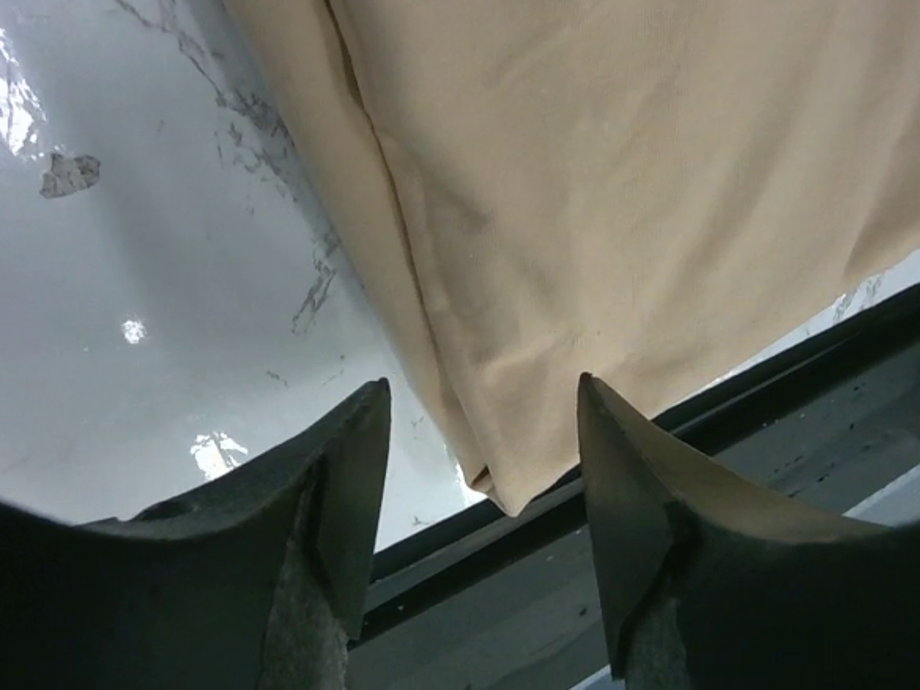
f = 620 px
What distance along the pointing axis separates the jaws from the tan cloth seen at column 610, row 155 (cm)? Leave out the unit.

5.1

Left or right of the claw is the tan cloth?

right

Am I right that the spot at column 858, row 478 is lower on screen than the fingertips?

yes

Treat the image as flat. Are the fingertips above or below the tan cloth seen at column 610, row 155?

below

